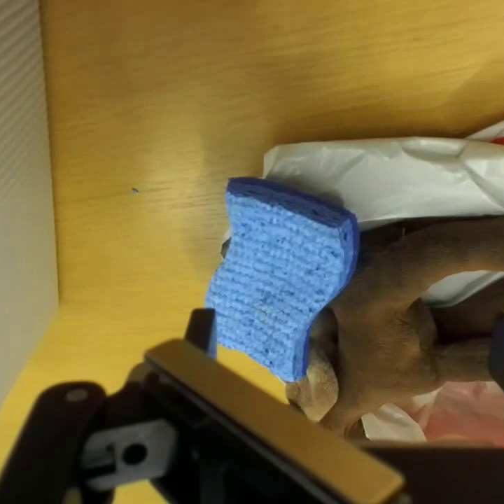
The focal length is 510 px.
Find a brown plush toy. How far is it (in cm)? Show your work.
Pixel: (394, 347)
Endpoints: (402, 222), (460, 381)
Span in pixels = sqrt((460 - 402)^2 + (381 - 222)^2) = 169 px
Physical span: about 8.9 cm
Distance from the camera = focal length * physical span / span in pixels = 510 * 8.9 / 169 = 26.9 cm
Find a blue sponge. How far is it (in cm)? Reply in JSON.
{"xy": [282, 275], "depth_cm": 26.1}
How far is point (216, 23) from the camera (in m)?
0.24
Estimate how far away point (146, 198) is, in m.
0.32
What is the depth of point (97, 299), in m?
0.41
